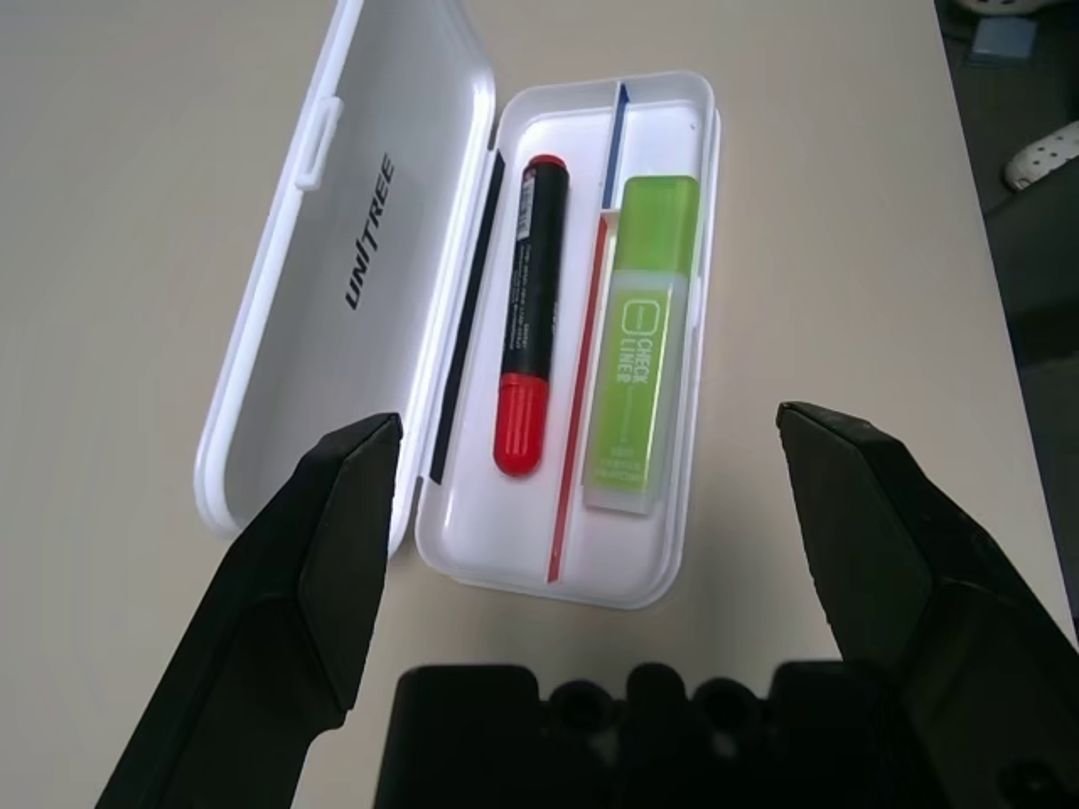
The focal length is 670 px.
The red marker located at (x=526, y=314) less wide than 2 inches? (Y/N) Y.
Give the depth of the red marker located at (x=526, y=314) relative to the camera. Somewhere near 23.7 centimetres.
